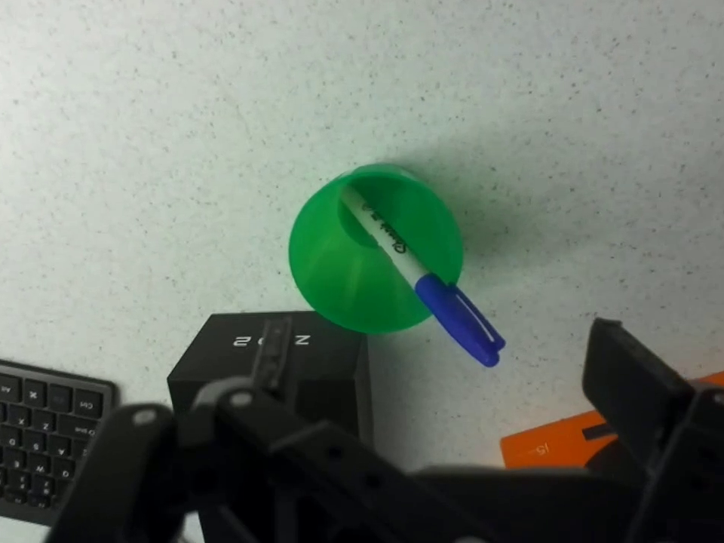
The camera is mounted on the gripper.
Question: Is pixel (x=686, y=234) in excess of 690mm from the lens? Return JSON.
Answer: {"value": false}

Question: Depth-wise, pixel (x=179, y=330) or the pen at (x=418, y=277): which comes first? Return JSON.
Answer: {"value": "pen at (x=418, y=277)"}

Question: How far is pixel (x=496, y=346) from where the picture was taken, in millimetres? Return JSON.
Answer: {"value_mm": 224}

Question: Please determine how far apart the pen at (x=418, y=277) and pixel (x=530, y=60) are. Report lengths in millimetres. Return JSON.
Answer: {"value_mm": 132}

